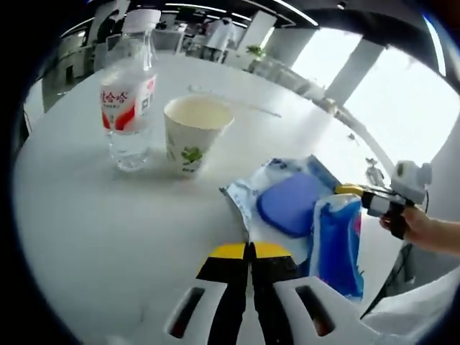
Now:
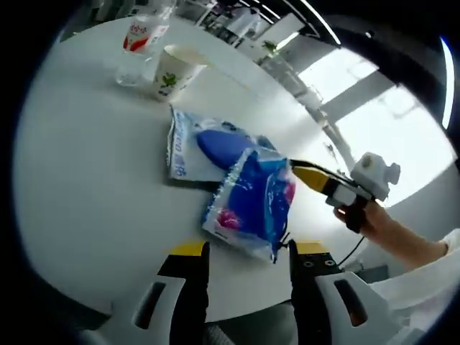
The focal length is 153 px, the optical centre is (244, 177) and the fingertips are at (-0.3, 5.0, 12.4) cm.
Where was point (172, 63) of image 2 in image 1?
[189, 134]
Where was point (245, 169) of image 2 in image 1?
[322, 225]
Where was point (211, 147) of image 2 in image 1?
[280, 217]
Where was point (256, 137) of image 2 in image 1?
[306, 163]
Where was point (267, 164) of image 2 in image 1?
[342, 211]
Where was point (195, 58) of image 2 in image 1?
[216, 116]
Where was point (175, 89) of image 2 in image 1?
[203, 161]
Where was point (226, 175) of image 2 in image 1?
[310, 246]
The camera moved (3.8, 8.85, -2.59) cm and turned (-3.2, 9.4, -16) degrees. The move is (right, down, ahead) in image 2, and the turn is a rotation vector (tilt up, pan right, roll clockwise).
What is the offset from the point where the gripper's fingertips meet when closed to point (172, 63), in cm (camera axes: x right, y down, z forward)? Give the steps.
Match in image 1: (189, 134)
Lens distortion: too large to triangulate
Estimated depth ≈ 14.1 cm
Right of the camera ≈ -9.4 cm
Down from the camera ≈ -14.9 cm
Offset = (right, down, depth) − fingertips = (-9.4, -14.9, 14.1) − (-0.3, 5.0, 12.4) = (-9.1, -19.9, 1.7) cm
Between the fingers? no
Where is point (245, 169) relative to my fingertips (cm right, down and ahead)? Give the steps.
Match in image 1: (322, 225)
Lens distortion: too large to triangulate
Estimated depth ≈ 19.6 cm
Right of the camera = (x − centre x) × depth / focal length = (245 − 244) × 19.6 / 153 = 0.1 cm
Down from the camera = (y − centre y) × depth / focal length = (169 − 177) × 19.6 / 153 = -1.0 cm
Offset = (right, down, depth) − fingertips = (0.1, -1.0, 19.6) − (-0.3, 5.0, 12.4) = (0.4, -6.0, 7.2) cm
Between the fingers? no
